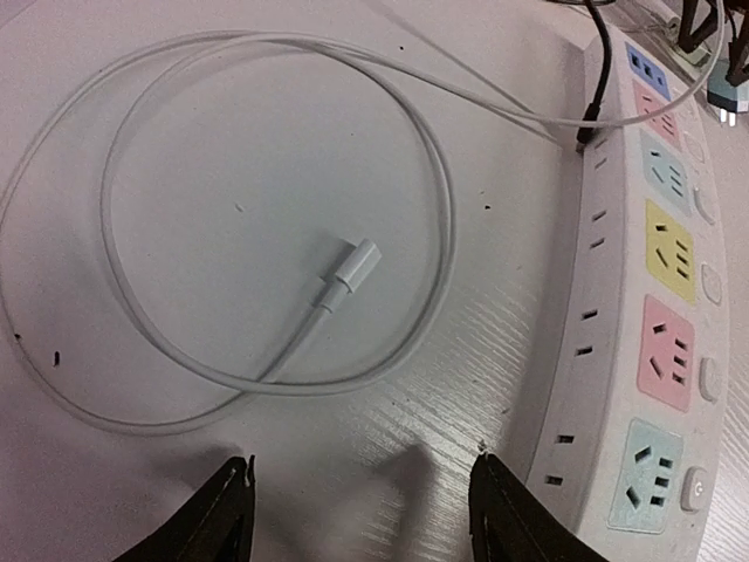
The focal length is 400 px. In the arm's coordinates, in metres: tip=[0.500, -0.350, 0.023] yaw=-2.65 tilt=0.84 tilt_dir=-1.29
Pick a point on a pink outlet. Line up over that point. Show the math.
Pink outlet: pixel (667, 348)
Spot straight below the gripper: (353, 474)
Gap right in the picture ≈ 0.101 m
Gap up in the picture ≈ 0.031 m
Picture right, in the arm's axes = (cos(yaw), sin(yaw)) = (cos(-2.65), sin(-2.65)) = (-0.882, -0.472)
Picture up, in the arm's axes = (-sin(yaw), cos(yaw)) = (0.472, -0.882)
Move = gap right × picture right + gap up × picture up = 0.101 × (-0.882, -0.472) + 0.031 × (0.472, -0.882) = (-0.074, -0.075) m
Goal = tip + move = (0.500, -0.350) + (-0.074, -0.075) = (0.426, -0.425) m
Length of the move = √((-0.074)² + (-0.075)²) = 0.105 m
Lined up before the move (within 0.02 m)? 0.105 ≥ 0.02, so no
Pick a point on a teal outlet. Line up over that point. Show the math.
Teal outlet: pixel (648, 482)
Spot straight below the gripper: (353, 474)
Gap right in the picture ≈ 0.086 m
Gap up in the picture ≈ -0.012 m
Picture right, in the arm's axes = (cos(yaw), sin(yaw)) = (cos(-2.65), sin(-2.65)) = (-0.882, -0.472)
Picture up, in the arm's axes = (-sin(yaw), cos(yaw)) = (0.472, -0.882)
Move = gap right × picture right + gap up × picture up = 0.086 × (-0.882, -0.472) + (-0.012) × (0.472, -0.882) = (-0.082, -0.030) m
Goal = tip + move = (0.500, -0.350) + (-0.082, -0.030) = (0.418, -0.380) m
Length of the move = √((-0.082)² + (-0.030)²) = 0.087 m
Lined up before the move (within 0.02 m)? 0.087 ≥ 0.02, so no
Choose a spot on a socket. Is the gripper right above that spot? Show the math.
Socket: pixel (670, 242)
Spot straight below the gripper: (353, 474)
Gap right in the picture ≈ 0.115 m
Gap up in the picture ≈ 0.071 m
Picture right, in the arm's axes = (cos(yaw), sin(yaw)) = (cos(-2.65), sin(-2.65)) = (-0.882, -0.472)
Picture up, in the arm's axes = (-sin(yaw), cos(yaw)) = (0.472, -0.882)
Move = gap right × picture right + gap up × picture up = 0.115 × (-0.882, -0.472) + 0.071 × (0.472, -0.882) = (-0.068, -0.117) m
Goal = tip + move = (0.500, -0.350) + (-0.068, -0.117) = (0.432, -0.467) m
Length of the move = √((-0.068)² + (-0.117)²) = 0.135 m
Lined up (within 0.02 m)? 0.135 ≥ 0.02, so no
